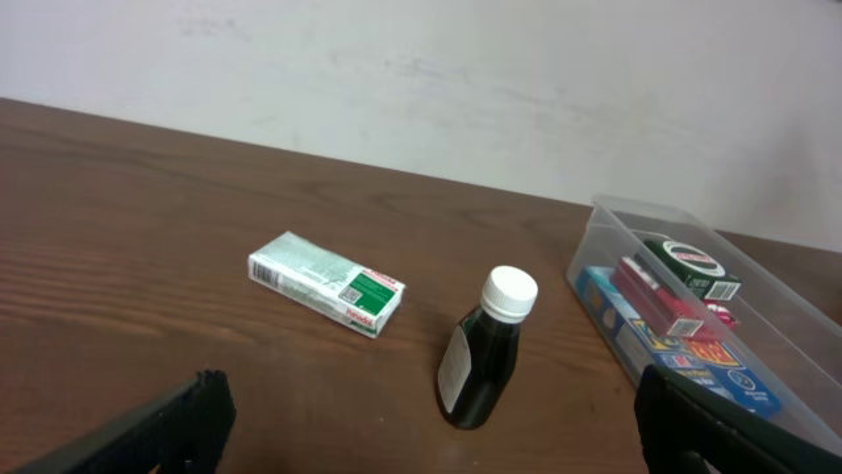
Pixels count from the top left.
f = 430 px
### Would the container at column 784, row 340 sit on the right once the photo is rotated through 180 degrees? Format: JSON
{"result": "no"}

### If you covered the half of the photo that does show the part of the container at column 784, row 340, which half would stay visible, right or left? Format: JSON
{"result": "left"}

